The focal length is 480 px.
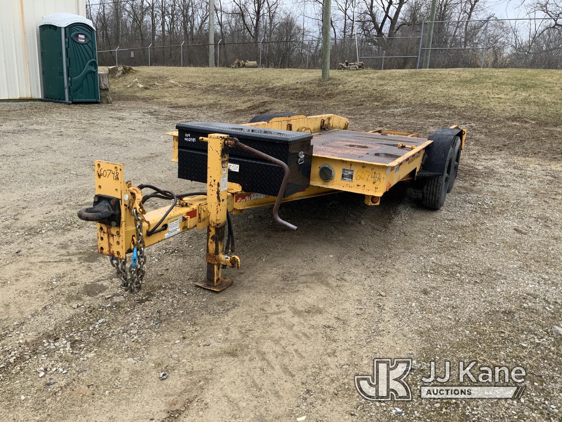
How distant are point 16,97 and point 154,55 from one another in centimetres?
2371

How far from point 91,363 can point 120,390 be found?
1.07 ft

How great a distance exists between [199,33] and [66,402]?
44273 mm

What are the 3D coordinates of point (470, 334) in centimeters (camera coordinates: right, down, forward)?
(132, 86, 331)

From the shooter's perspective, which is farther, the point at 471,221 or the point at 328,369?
the point at 471,221

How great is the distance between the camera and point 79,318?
3289 mm

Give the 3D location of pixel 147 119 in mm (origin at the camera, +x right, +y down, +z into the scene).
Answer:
(-3804, -2606, 13547)

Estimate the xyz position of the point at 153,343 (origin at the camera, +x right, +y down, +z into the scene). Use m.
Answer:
(-0.82, 0.85, 3.05)

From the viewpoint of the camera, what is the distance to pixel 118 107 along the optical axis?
15211 millimetres

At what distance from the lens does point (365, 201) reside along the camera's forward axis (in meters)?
4.27

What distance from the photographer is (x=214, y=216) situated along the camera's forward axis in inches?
137

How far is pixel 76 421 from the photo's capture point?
2.39m

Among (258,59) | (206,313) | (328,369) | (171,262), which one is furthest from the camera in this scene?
(258,59)

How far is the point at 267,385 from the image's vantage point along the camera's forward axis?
8.87ft

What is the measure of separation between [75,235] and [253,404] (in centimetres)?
308

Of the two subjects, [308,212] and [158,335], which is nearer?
[158,335]

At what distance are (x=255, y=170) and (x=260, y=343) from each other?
1.33 meters

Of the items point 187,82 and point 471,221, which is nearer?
point 471,221

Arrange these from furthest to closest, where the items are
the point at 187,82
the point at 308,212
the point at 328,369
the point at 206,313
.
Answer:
1. the point at 187,82
2. the point at 308,212
3. the point at 206,313
4. the point at 328,369

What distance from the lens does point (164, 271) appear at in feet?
13.4

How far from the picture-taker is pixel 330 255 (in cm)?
457

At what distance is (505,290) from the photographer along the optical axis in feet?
13.2

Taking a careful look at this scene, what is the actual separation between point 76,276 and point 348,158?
2550mm
